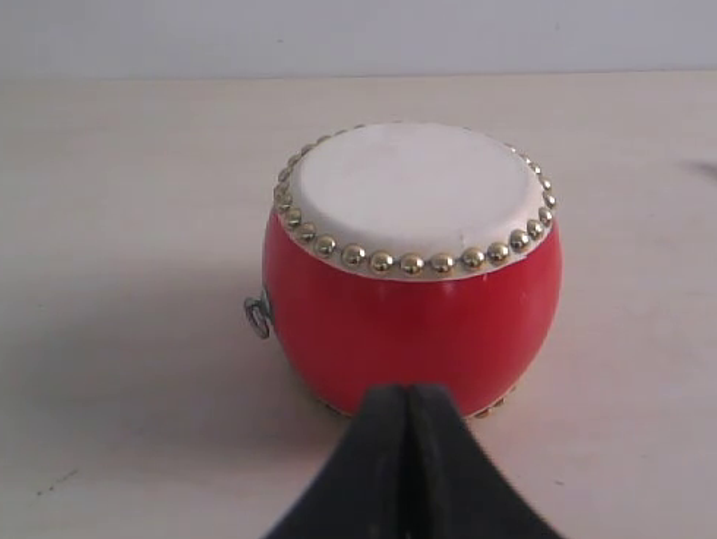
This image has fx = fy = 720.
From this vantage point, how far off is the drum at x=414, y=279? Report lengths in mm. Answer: 273
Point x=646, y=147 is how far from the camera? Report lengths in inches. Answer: 22
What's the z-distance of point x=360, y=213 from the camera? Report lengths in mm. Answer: 290
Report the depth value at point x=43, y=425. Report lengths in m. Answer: 0.35
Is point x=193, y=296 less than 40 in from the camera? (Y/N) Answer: Y
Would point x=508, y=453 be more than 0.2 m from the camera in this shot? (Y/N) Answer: Y
